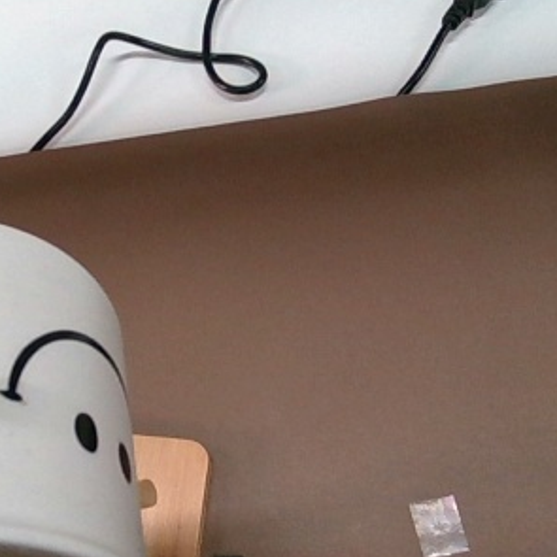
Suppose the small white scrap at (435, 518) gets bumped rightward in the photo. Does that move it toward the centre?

no

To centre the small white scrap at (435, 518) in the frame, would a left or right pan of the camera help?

right

